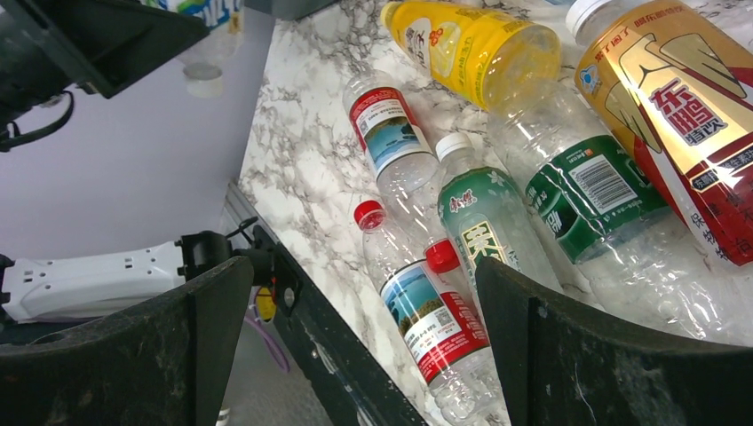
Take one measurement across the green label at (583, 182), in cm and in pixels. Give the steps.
Actual span: about 5.3 cm
Endpoints: (562, 152), (615, 228)
Span in the image = sqrt((615 - 562)^2 + (228 - 152)^2) = 93 px
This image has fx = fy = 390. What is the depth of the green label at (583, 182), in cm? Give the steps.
Depth = focal length * actual span / span in the image = 390 * 5.3 / 93 = 22.2 cm
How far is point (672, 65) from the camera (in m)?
0.188
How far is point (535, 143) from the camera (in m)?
0.249
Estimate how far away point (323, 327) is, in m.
0.532
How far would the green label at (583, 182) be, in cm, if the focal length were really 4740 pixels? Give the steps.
Depth = focal length * actual span / span in the image = 4740 * 5.3 / 93 = 270.1 cm
